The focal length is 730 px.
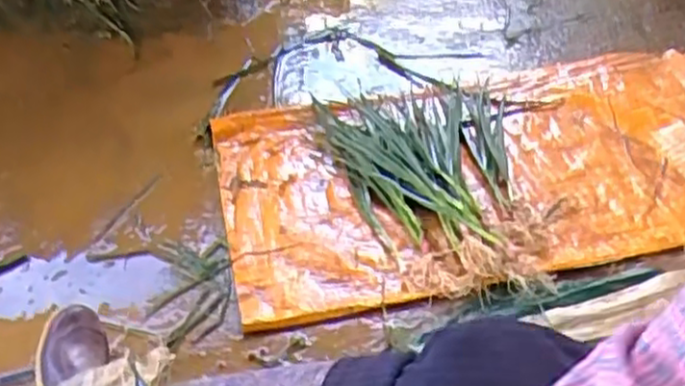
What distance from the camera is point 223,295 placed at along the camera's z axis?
0.948 m

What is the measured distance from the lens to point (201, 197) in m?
1.115

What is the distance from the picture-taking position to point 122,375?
689 millimetres

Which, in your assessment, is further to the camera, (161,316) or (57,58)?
(57,58)

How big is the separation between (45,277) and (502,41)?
3.182ft

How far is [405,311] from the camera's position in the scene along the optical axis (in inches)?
35.10

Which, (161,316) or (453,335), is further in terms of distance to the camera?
(161,316)

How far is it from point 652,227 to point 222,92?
76.0 cm

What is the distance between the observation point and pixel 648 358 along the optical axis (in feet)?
1.122

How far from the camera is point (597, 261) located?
94.7 cm

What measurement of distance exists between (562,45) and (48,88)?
102.3 centimetres

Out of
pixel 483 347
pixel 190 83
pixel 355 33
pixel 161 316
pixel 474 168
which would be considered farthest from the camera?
pixel 355 33

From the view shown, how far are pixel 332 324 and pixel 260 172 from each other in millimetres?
341

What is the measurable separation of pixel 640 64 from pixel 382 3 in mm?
593

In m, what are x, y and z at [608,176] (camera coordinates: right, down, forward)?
(0.398, -0.024, 1.091)

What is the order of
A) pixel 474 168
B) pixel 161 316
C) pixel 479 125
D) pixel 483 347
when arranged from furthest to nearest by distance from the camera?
pixel 479 125
pixel 474 168
pixel 161 316
pixel 483 347

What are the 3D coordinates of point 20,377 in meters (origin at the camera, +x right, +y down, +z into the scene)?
(-0.362, 0.208, 0.828)

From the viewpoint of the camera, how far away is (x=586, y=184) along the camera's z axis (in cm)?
107.4

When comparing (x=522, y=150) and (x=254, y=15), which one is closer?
(x=522, y=150)

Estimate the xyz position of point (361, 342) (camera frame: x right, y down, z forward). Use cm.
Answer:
(2.2, 17.6, 86.5)

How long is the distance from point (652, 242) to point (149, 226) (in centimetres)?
69.6

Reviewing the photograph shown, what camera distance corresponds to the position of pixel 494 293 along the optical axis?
0.904m

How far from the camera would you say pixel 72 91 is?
4.703ft
